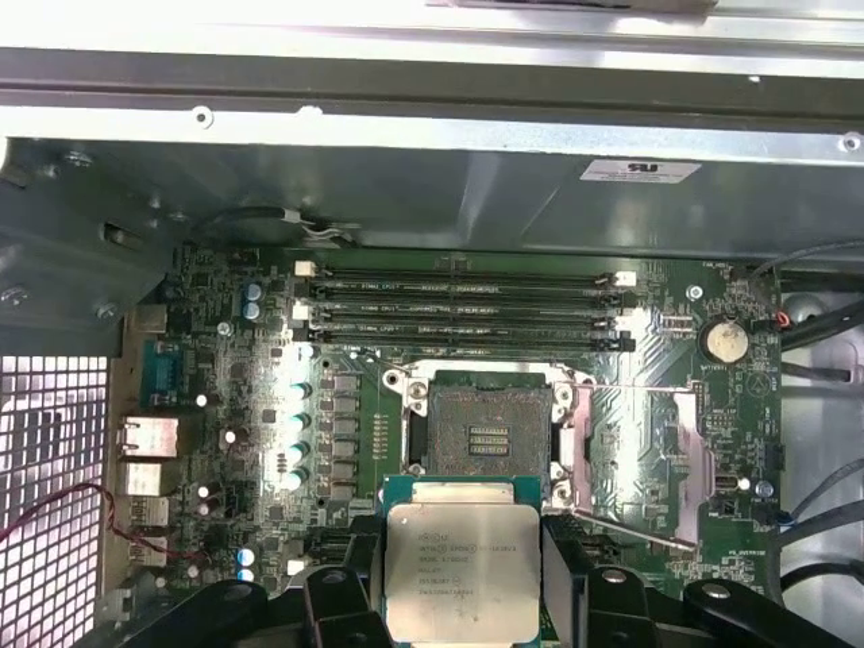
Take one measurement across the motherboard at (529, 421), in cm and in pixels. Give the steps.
True size ~ 30.3 cm
Edge pixels: (127, 420), (778, 422)
Size in the image = sqrt((778 - 127)**2 + (422 - 420)**2) = 651 px
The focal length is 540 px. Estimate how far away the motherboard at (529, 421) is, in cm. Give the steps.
Distance = focal length * true size / size in the image = 540 * 30.3 / 651 = 25.1 cm
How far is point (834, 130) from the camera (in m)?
0.11
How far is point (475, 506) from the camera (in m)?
0.14
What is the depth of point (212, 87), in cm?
11.1
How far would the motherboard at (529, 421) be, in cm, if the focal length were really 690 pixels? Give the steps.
Distance = focal length * true size / size in the image = 690 * 30.3 / 651 = 32.1 cm
